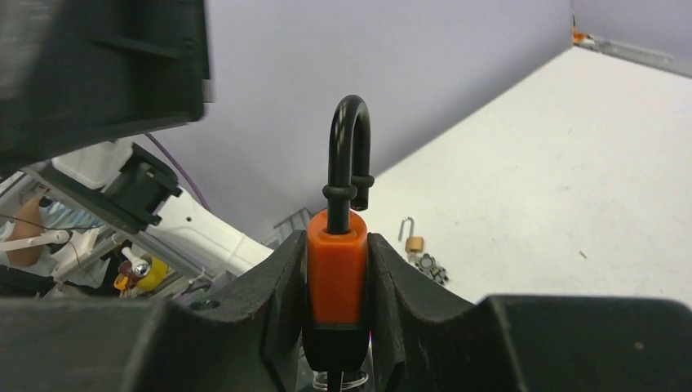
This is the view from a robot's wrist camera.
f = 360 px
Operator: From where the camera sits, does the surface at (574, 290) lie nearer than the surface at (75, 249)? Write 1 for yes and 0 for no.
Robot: 1
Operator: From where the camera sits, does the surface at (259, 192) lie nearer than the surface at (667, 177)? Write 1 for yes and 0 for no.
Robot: 0
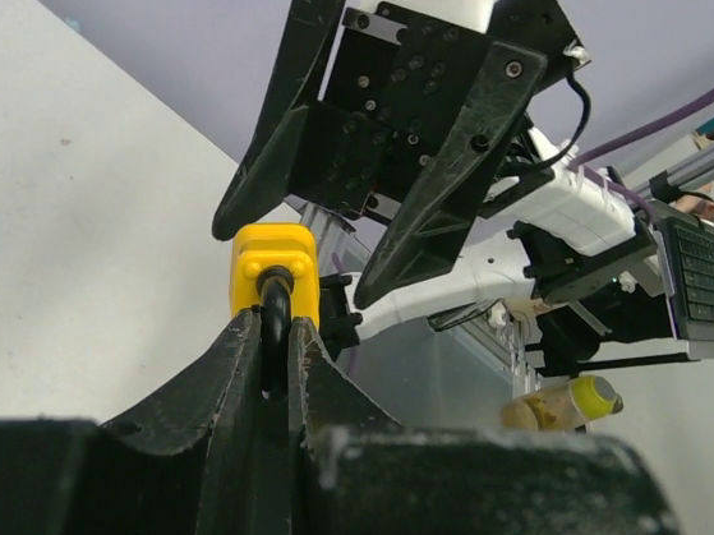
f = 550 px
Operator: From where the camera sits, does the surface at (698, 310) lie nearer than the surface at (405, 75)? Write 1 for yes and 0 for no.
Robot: 0
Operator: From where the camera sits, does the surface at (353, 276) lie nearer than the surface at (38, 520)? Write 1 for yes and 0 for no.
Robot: 0
